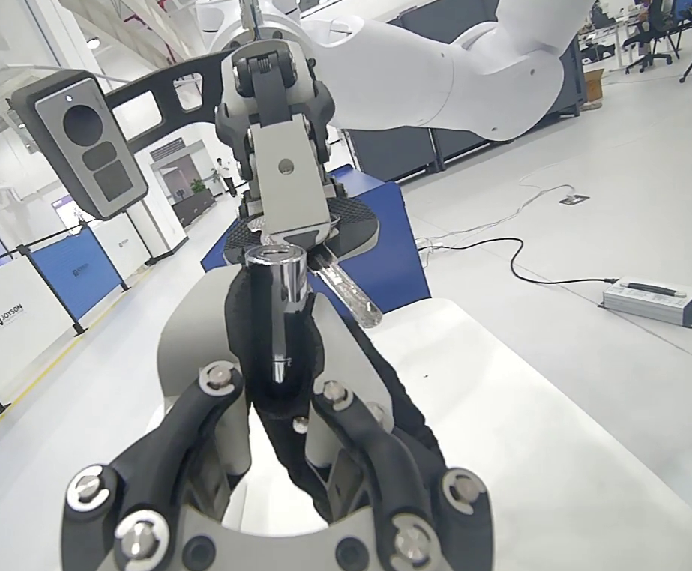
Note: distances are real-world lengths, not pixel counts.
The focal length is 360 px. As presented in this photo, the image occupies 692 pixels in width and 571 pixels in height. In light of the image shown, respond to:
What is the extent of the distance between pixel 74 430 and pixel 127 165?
2.432m

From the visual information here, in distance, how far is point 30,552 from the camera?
1.108 meters

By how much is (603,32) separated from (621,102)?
224.1 centimetres

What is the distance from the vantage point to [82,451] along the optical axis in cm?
163.1

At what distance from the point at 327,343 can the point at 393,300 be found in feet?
2.154

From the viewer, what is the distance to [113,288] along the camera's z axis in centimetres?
470.4

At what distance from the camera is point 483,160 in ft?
13.291

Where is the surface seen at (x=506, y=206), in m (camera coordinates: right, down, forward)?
(1.095, -0.543, 2.701)

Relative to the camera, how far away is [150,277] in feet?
16.926

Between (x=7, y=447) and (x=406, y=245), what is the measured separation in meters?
2.853

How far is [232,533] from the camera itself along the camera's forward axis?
0.056 meters

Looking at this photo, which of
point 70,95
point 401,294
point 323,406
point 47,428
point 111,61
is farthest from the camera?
point 111,61

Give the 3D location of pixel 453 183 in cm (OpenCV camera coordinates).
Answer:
(101.9, -98.3, 371.3)

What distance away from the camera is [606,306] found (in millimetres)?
1443

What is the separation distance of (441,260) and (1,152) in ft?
22.825

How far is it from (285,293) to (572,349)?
1446 mm

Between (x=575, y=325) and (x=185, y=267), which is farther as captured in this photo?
(x=185, y=267)

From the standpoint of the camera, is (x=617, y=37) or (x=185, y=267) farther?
(x=617, y=37)

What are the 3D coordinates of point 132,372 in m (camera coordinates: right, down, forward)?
(-1.508, 0.621, 2.307)

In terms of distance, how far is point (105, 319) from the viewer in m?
3.962

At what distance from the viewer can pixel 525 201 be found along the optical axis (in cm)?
266.5

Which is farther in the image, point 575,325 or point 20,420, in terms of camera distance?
point 20,420

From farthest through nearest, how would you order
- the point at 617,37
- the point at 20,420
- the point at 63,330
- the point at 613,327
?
the point at 617,37, the point at 63,330, the point at 20,420, the point at 613,327
